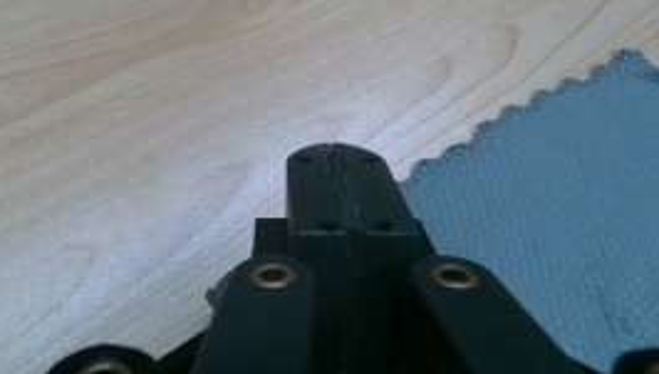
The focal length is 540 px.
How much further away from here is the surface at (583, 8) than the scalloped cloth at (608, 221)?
Around 4.2cm
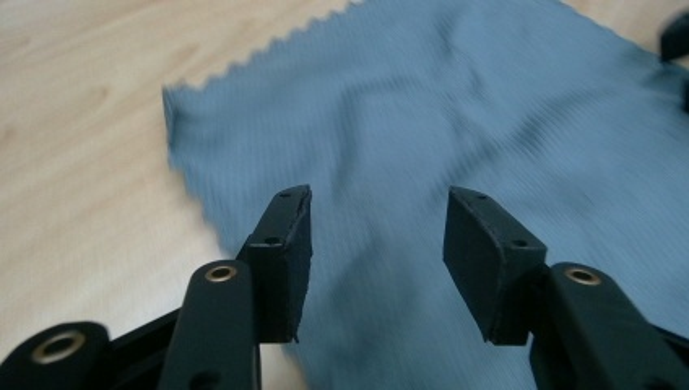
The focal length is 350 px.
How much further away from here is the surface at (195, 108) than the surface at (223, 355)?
Around 12.0cm
